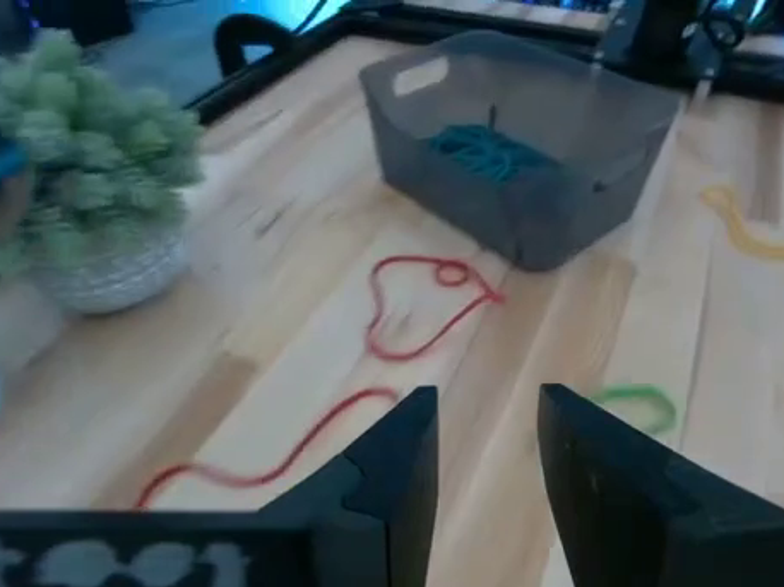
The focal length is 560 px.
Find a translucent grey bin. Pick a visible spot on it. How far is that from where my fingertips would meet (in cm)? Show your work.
Where the fingertips would meet: at (495, 411), depth ~ 11.0 cm
Translucent grey bin: at (567, 118), depth ~ 43.5 cm
Forward = object depth - fingertip depth = 43.5 - 11.0 = 32.5 cm
Right of the fingertips ~ 8.7 cm
Down from the fingertips ~ -17.3 cm
Distance = sqrt(forward**2 + right**2 + down**2) = sqrt(32.5**2 + 8.7**2 + (-17.3)**2) = 37.8 cm
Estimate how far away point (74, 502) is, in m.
0.258
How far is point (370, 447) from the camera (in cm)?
7.8
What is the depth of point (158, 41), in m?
2.879
